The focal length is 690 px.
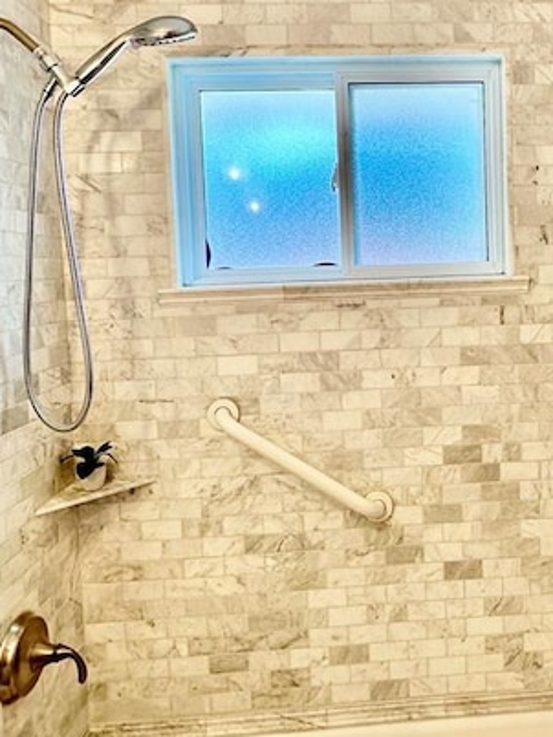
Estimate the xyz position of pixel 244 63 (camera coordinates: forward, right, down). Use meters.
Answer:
(1.86, -0.08, -0.85)

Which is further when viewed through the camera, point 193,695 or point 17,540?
point 193,695

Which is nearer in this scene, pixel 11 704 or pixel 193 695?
pixel 11 704

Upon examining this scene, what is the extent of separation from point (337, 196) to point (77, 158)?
70cm

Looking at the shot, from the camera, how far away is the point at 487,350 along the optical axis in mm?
1857

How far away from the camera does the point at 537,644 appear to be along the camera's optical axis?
196 cm

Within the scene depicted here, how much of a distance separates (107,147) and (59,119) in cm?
22

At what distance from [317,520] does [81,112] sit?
128cm

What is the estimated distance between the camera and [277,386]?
6.34ft

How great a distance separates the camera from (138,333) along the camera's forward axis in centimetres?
196

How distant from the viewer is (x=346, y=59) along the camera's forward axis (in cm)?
180

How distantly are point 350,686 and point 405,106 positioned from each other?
166 cm

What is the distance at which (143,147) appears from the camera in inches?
74.4

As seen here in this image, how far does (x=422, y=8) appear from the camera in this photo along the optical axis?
68.6 inches

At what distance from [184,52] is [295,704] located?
6.01ft

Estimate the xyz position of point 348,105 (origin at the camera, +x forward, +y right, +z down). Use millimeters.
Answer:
(1876, 207, -753)

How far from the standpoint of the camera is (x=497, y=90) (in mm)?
1804

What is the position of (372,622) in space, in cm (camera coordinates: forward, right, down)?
(200, 28, 70)

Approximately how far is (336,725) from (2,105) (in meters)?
1.84

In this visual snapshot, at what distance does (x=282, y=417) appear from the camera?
1941 mm
